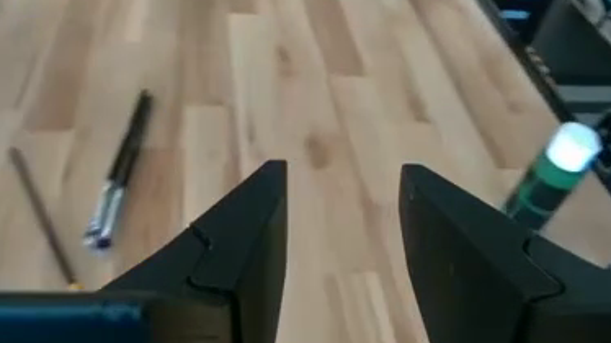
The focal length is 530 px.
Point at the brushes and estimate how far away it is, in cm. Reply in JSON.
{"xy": [110, 185], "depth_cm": 38.2}
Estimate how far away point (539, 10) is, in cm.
86.9
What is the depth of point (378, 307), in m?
0.349
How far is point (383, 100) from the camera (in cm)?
50.4
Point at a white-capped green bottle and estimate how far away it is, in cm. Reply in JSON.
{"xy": [551, 172], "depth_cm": 36.3}
